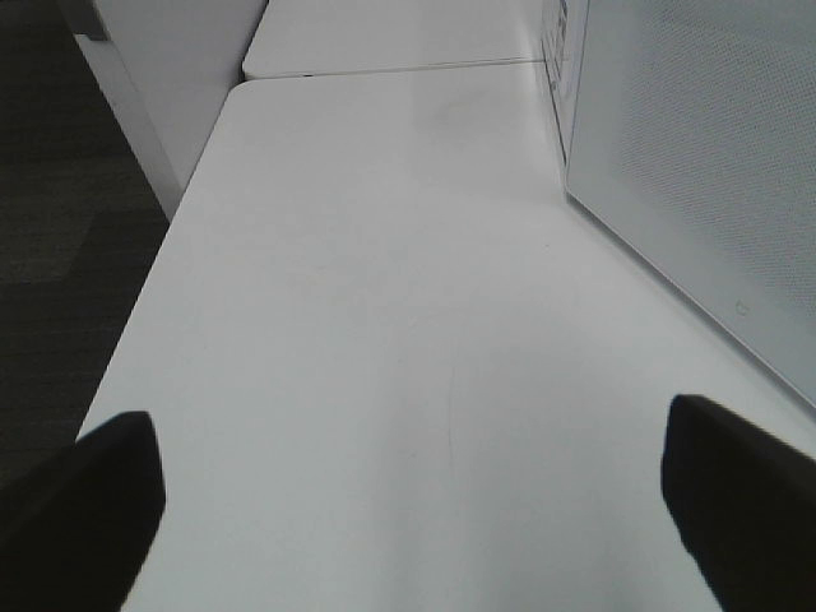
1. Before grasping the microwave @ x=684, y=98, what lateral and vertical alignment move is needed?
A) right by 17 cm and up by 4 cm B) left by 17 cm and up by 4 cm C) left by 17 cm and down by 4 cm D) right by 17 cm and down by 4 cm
A
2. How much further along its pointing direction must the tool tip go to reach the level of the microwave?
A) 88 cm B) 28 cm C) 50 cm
B
